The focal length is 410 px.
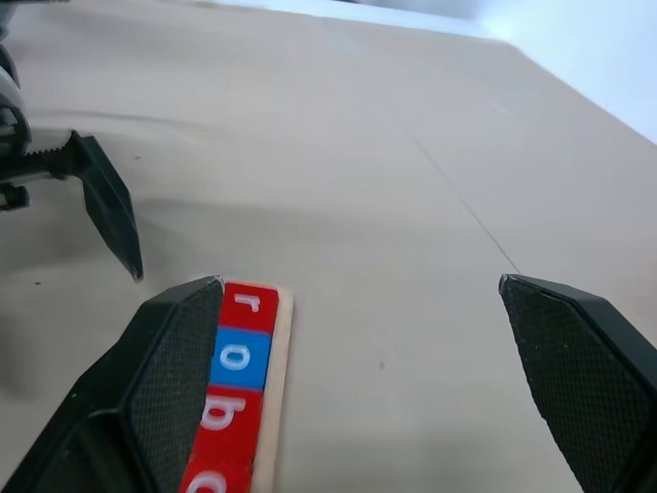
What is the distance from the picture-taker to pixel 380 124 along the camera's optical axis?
1.381 ft

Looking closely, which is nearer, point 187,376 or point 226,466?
point 187,376

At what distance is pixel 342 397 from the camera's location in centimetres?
20.1

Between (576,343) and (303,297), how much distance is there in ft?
0.589

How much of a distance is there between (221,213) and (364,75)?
33.6cm

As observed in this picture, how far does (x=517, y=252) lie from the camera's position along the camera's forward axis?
0.310m

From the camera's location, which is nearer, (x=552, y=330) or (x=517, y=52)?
(x=552, y=330)

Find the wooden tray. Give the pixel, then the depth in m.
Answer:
(269, 412), 0.182 m

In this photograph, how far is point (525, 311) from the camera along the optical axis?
0.090m

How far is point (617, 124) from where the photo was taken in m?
0.575

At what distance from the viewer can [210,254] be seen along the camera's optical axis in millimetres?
251

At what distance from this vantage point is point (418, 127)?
0.434m

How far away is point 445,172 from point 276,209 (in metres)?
0.175

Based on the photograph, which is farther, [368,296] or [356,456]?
[368,296]

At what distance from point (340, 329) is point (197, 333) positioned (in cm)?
15.5

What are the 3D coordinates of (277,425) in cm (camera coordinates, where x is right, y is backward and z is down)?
(-2.0, -18.1, 8.0)

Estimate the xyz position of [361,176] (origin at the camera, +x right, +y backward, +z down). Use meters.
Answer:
(0.033, -0.345, -0.061)

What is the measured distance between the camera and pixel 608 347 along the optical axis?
6.5 cm
